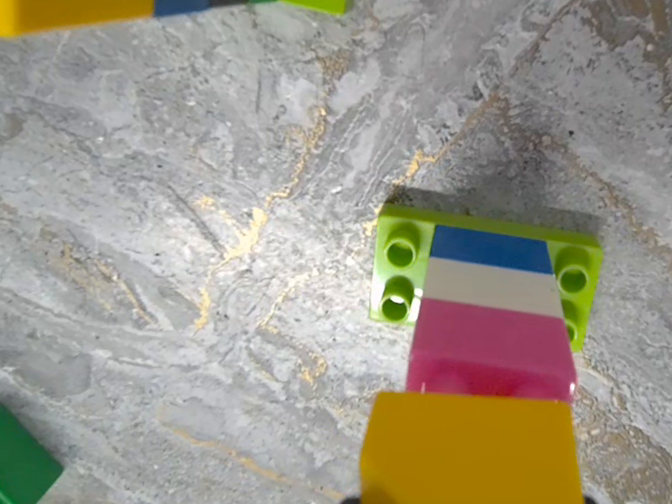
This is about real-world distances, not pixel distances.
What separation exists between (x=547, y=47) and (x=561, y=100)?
0.045 feet

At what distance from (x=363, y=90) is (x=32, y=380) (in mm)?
147

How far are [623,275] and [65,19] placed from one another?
147 millimetres

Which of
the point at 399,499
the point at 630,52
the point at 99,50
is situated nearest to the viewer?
the point at 399,499

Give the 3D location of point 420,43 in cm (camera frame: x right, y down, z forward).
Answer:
(2.3, -5.2, 15.1)

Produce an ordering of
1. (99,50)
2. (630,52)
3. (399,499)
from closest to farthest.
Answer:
(399,499) → (630,52) → (99,50)

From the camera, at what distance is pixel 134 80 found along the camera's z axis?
17.6 centimetres

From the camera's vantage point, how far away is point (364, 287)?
184 millimetres

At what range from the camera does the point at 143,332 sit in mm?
209

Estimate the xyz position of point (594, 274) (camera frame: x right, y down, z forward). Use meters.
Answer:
(0.072, 0.006, 0.154)

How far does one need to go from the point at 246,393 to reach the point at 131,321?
0.042 metres

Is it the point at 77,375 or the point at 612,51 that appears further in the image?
the point at 77,375

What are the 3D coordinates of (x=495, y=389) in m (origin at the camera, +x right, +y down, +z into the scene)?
(0.030, 0.024, 0.107)

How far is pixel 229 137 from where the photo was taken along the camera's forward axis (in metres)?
0.175

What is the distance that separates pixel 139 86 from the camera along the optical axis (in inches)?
6.93

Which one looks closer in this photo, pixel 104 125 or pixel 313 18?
pixel 313 18

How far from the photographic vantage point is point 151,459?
9.04 inches

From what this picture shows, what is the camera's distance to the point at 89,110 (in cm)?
18.3

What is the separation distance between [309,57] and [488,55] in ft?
0.159

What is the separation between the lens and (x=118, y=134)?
0.183 meters

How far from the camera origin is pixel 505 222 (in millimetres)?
164

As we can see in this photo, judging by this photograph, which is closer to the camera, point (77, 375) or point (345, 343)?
point (345, 343)
